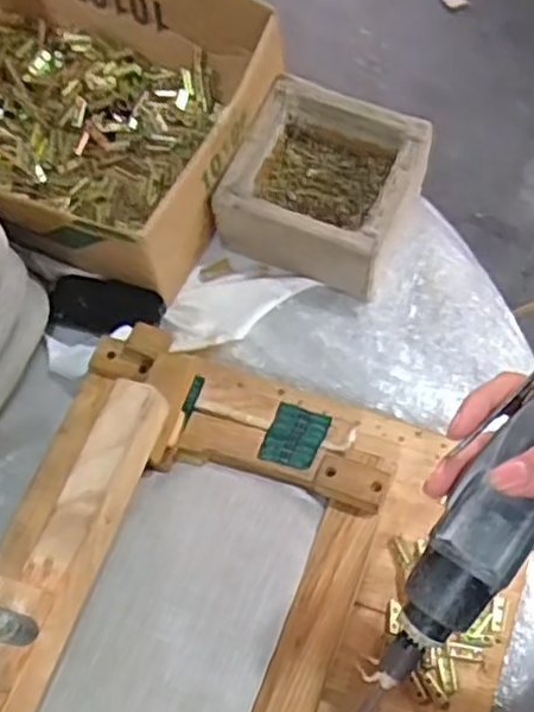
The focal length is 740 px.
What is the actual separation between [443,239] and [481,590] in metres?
0.53

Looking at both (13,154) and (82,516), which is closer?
(82,516)

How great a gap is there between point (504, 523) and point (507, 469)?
0.03m

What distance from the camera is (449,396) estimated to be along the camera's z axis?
71.5 cm

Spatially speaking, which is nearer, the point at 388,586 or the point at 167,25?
the point at 388,586

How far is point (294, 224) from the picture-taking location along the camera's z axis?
735mm

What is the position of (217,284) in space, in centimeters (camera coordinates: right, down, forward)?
(-4.7, -6.9, 79.8)

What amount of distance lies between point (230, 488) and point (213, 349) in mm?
170

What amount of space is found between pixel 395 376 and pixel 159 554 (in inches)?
11.34

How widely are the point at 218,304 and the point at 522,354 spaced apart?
1.023 ft

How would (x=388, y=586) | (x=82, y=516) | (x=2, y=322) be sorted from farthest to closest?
(x=2, y=322) → (x=388, y=586) → (x=82, y=516)

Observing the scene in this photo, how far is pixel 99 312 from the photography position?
76.6 cm

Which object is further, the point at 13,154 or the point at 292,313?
the point at 13,154

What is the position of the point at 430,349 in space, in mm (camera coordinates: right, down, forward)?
(164, -5, 737)

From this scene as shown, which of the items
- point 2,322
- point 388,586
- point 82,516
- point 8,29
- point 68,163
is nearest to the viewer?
point 82,516

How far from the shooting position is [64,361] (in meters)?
0.76

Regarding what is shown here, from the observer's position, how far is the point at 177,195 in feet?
2.40

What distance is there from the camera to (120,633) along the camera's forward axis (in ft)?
1.81

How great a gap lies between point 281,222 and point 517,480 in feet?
1.50

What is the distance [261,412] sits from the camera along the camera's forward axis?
0.65 metres

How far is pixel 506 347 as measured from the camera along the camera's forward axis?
29.09 inches

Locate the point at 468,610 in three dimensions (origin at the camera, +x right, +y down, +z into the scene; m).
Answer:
(0.101, 0.128, 0.349)

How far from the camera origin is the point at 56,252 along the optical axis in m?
0.79
